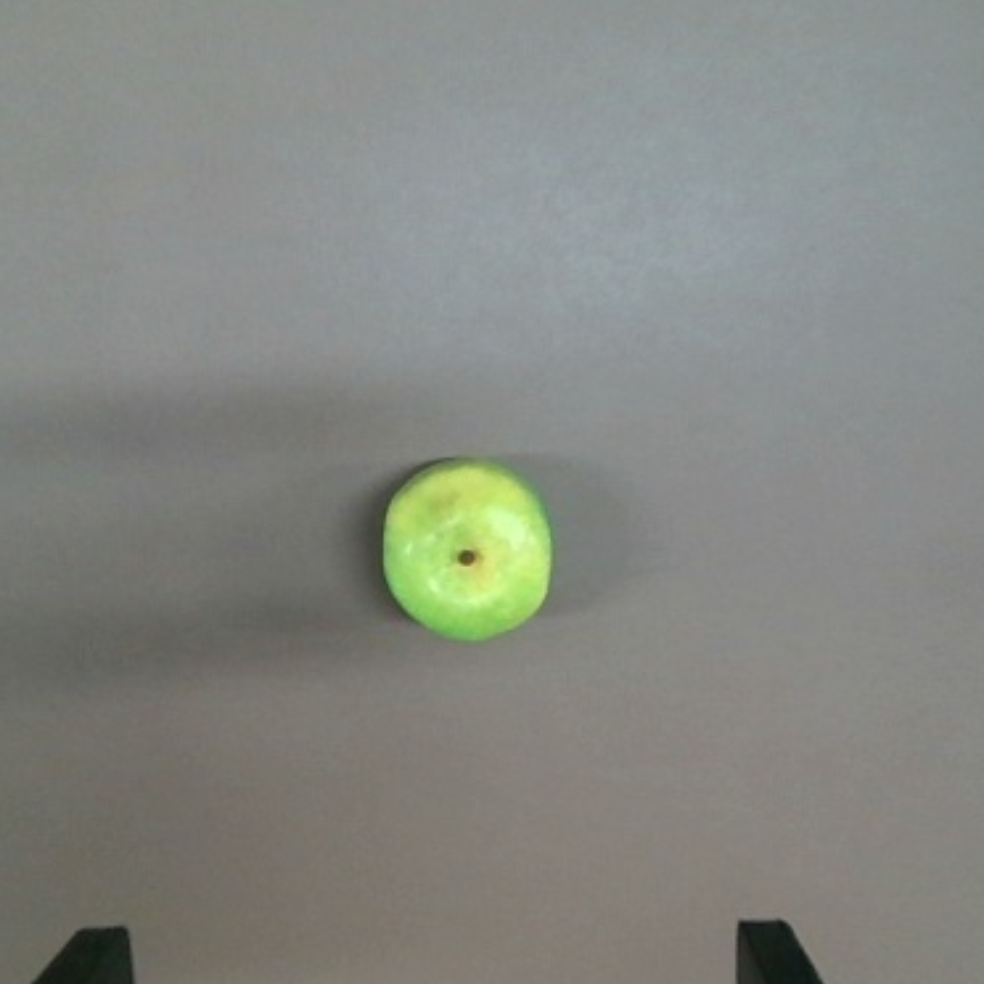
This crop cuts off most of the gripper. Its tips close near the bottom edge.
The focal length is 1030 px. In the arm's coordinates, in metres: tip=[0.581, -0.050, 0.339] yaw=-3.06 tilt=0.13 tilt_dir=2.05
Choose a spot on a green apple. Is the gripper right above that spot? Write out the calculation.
Green apple: at (464, 525)
Where the gripper would land: (437, 558)
Error right in the image ≈ 0.012 m
Error up in the image ≈ 0.014 m
Image right, in the arm's axes = (cos(yaw), sin(yaw)) = (cos(-3.06), sin(-3.06)) = (-0.997, -0.082)
Image up, in the arm's axes = (-sin(yaw), cos(yaw)) = (0.082, -0.997)
Move = error right × image right + error up × image up = 0.012 × (-0.997, -0.082) + 0.014 × (0.082, -0.997) = (-0.011, -0.015) m
New position = tip + move = (0.581, -0.050) + (-0.011, -0.015) = (0.570, -0.065) m
Distance to move = √((-0.011)² + (-0.015)²) = 0.019 m
Lined up (within 0.02 m)? 0.019 < 0.02, so yes
